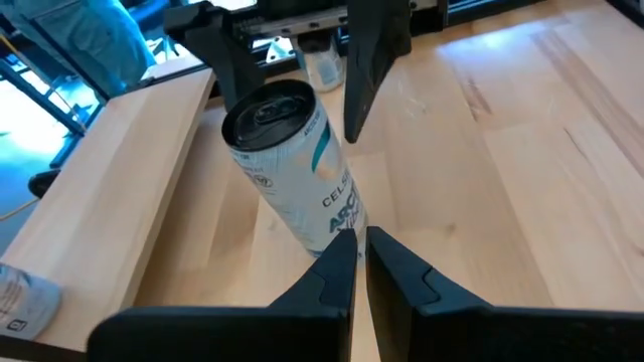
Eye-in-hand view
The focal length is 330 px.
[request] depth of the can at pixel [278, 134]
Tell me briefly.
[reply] The can at pixel [278, 134] sits about 15.6 centimetres away.
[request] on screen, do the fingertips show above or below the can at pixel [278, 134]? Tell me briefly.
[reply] In the image, the fingertips are below the can at pixel [278, 134].
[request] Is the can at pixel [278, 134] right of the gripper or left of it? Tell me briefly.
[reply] Left, no doubt.
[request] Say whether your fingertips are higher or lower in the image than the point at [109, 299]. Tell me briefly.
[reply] In the image, the fingertips appear higher than the point at [109, 299].
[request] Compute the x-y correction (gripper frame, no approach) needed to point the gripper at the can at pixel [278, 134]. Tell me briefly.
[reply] Shift 3.3 centimetres left and 2.5 centimetres up.
